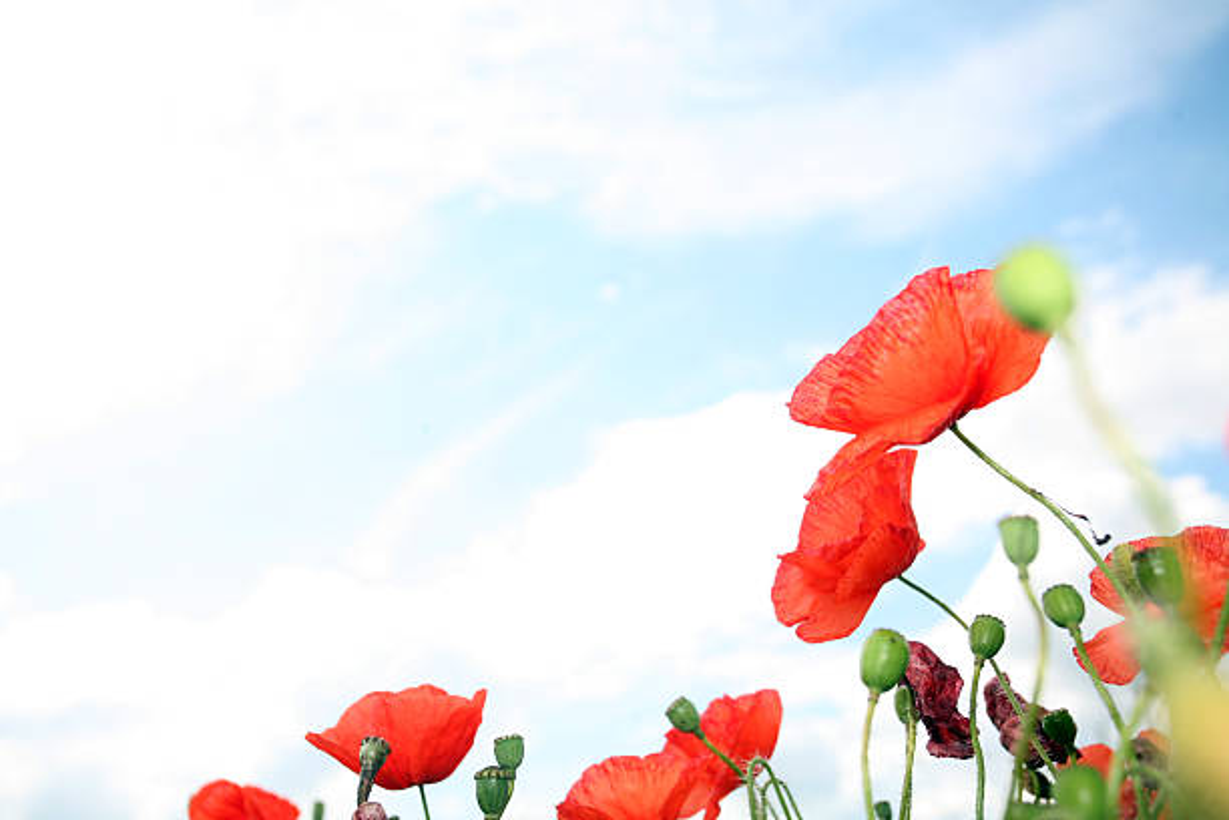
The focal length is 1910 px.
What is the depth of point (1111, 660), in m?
0.590
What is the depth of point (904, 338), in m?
0.581
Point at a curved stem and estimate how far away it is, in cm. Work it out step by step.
Position in the image: (1053, 511)
Endpoints: (952, 425), (1135, 605)
Apparent span = √((1135 − 952)² + (605 − 425)²) = 257 px
True span ≈ 7.0 cm
Distance = focal length × true span ÷ apparent span = 1910 × 7.0 ÷ 257 = 52.0 cm
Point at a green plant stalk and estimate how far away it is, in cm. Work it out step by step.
Position in the image: (993, 666)
Endpoints: (902, 575), (1057, 774)
Apparent span = √((1057 − 902)² + (774 − 575)²) = 252 px
True span ≈ 7.5 cm
Distance = focal length × true span ÷ apparent span = 1910 × 7.5 ÷ 252 = 56.8 cm
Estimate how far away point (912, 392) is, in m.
0.577
